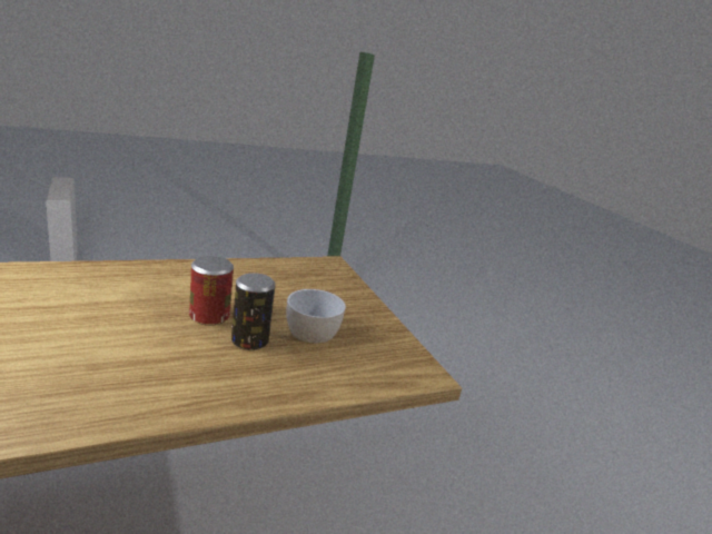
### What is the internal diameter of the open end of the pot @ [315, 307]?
103 millimetres.

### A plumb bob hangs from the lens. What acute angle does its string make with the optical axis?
67°.

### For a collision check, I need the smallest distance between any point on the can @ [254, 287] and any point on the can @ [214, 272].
40 millimetres.

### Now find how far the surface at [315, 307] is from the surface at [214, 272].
219 millimetres.

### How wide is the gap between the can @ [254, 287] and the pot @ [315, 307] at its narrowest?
39 millimetres.

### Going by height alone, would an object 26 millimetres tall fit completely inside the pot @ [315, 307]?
Yes.

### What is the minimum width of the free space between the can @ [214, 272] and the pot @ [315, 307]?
104 millimetres.

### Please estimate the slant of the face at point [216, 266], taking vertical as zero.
89°.

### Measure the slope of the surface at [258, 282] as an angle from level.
0°.

